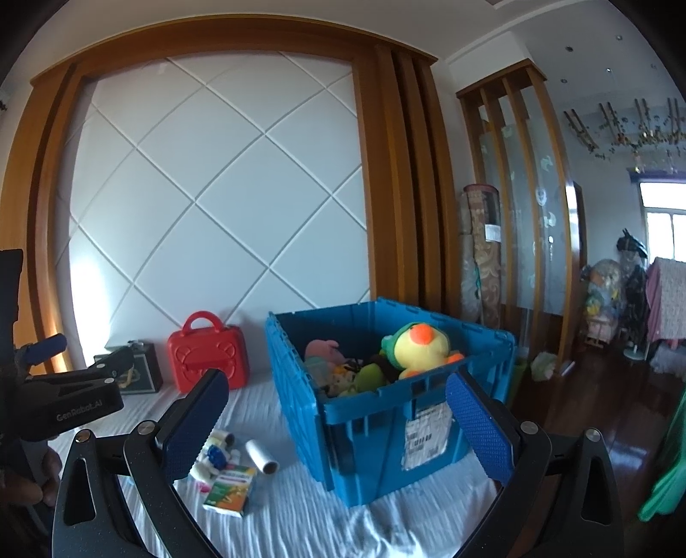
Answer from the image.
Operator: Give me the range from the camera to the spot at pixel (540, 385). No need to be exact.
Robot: 44 in
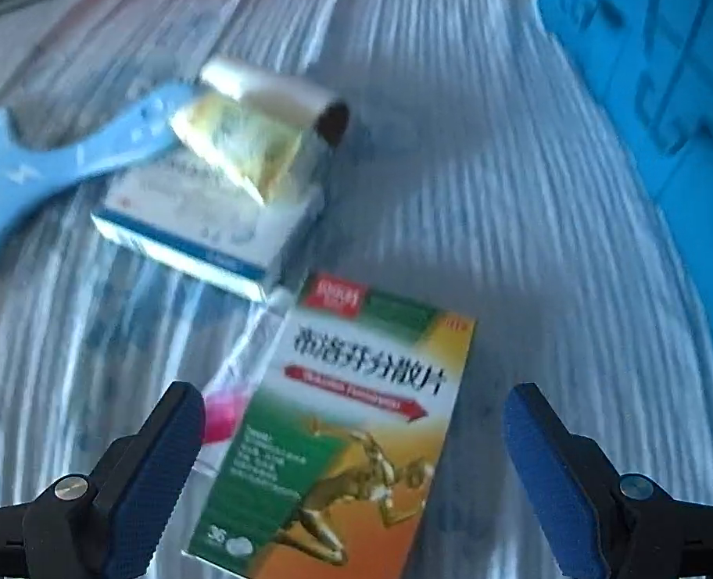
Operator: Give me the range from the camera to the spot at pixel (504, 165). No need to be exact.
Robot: 12 in
